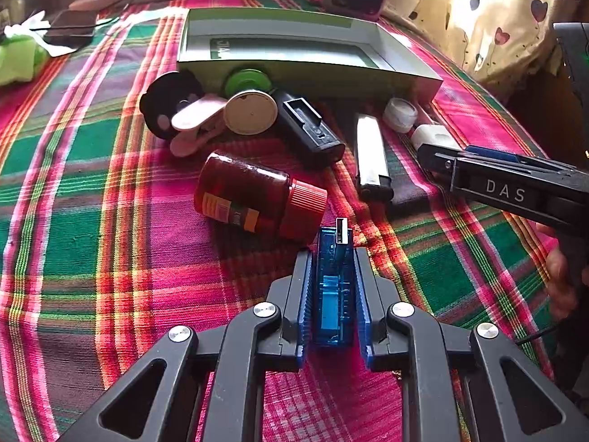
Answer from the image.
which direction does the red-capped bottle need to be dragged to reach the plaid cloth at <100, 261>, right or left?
left

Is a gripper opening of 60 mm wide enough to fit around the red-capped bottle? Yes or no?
yes

